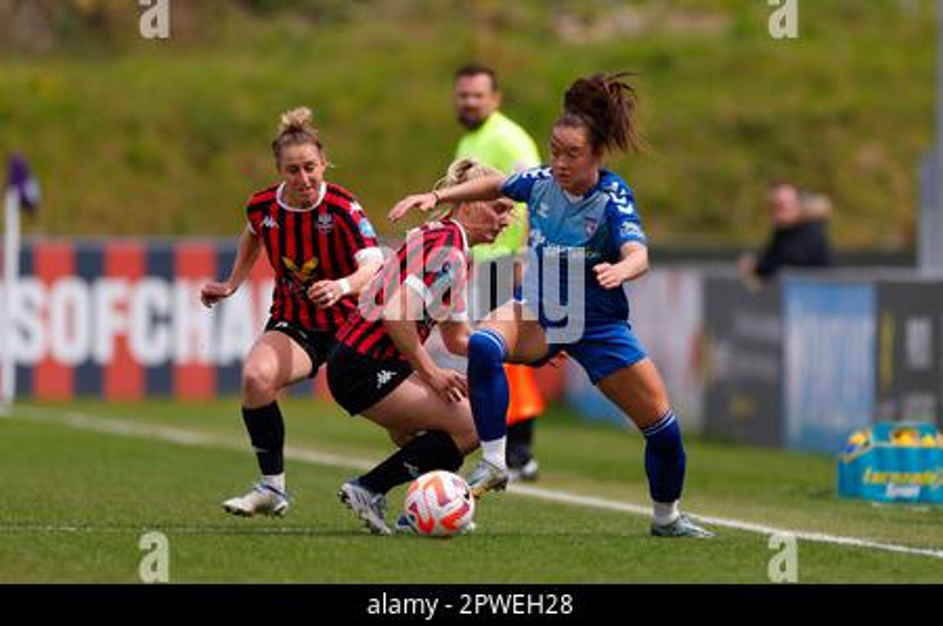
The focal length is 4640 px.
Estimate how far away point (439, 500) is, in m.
18.969
